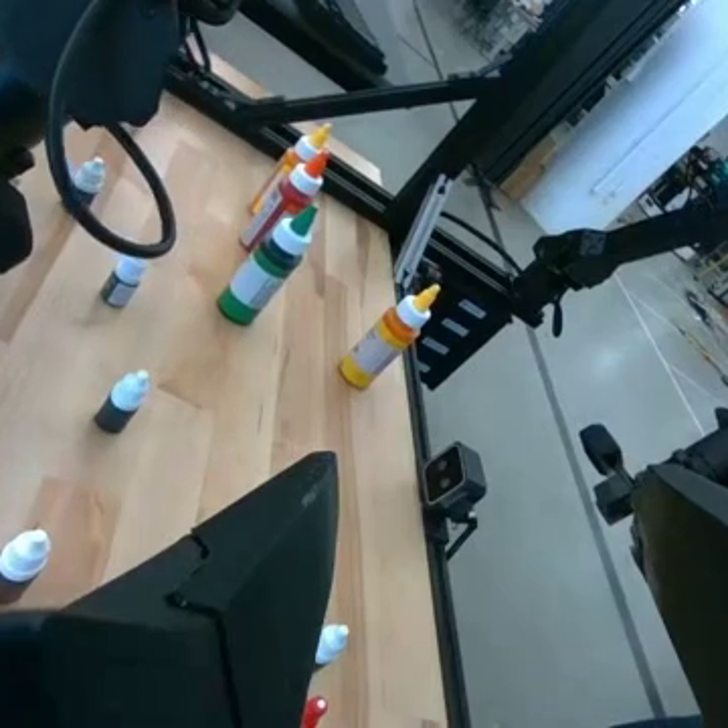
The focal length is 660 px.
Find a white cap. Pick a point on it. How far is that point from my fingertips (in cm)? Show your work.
Where the fingertips would meet: at (494, 485), depth ≈ 11.0 cm
White cap: at (21, 559), depth ≈ 27.8 cm
Ahead = object depth - fingertip depth = 27.8 - 11.0 = 16.8 cm
Right of the fingertips ≈ -18.7 cm
Down from the fingertips ≈ 6.2 cm
Straight-line distance = √(ahead² + right² + down²) = √(16.8² + (-18.7)² + 6.2²) = 25.9 cm
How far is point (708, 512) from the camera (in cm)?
8.4
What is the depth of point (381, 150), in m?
0.965
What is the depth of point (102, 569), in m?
0.327
